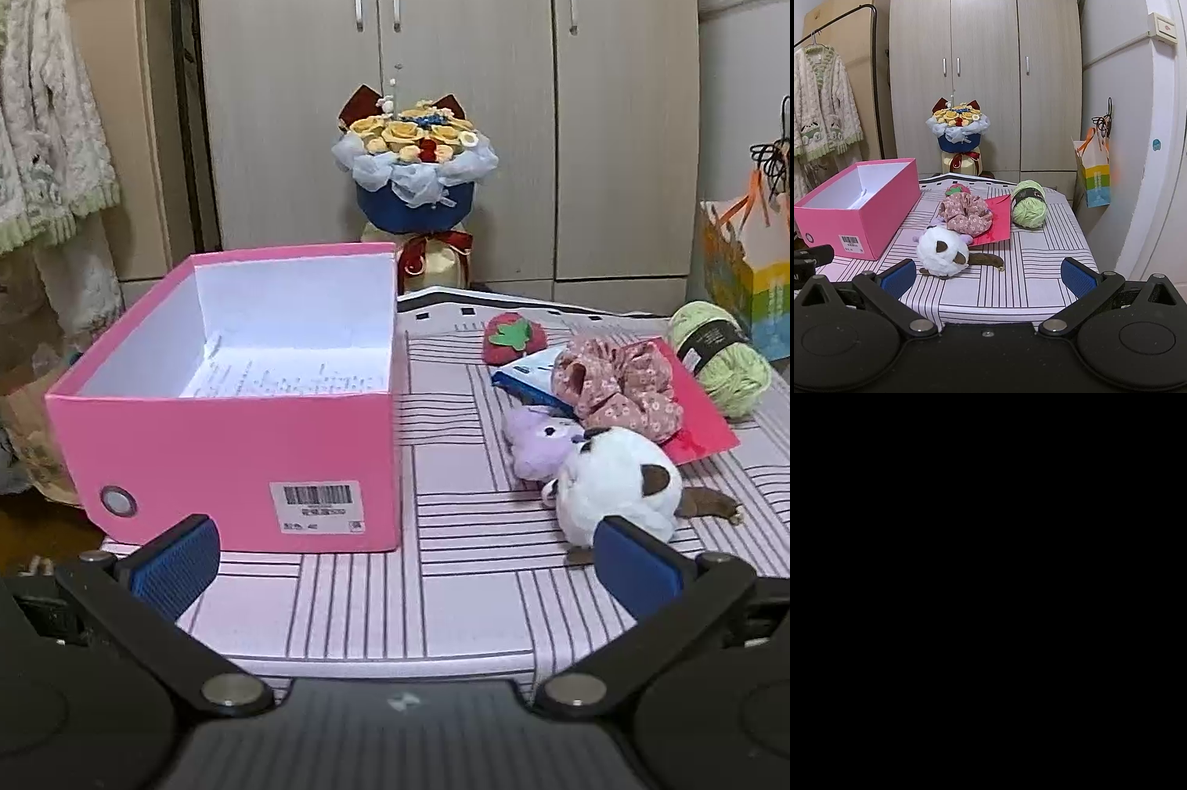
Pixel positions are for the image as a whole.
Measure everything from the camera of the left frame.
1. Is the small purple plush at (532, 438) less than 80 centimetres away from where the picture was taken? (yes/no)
yes
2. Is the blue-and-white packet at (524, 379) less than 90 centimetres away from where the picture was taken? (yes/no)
yes
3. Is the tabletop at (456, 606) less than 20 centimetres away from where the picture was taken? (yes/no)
no
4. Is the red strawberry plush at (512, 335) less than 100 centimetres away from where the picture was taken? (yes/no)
yes
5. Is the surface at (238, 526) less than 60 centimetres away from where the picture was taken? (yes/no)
yes
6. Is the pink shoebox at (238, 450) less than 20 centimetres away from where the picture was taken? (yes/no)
no
